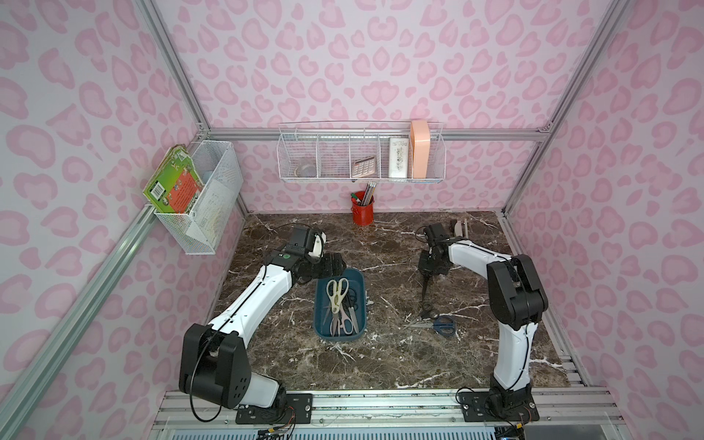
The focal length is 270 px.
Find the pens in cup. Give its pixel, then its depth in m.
(369, 192), 1.139 m
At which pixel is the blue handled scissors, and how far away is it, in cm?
(428, 318), 91.8 cm
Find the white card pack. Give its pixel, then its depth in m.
(398, 147), 0.934 m
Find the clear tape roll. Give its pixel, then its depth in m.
(304, 171), 0.945 m
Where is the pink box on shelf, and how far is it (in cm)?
(420, 136), 82.6 cm
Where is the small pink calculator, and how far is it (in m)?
(363, 167), 0.961 m
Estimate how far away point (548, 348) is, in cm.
85.2
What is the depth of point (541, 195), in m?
1.063
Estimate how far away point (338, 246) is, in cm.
111.9
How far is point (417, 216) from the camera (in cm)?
122.1
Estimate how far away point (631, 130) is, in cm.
70.5
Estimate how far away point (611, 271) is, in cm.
77.2
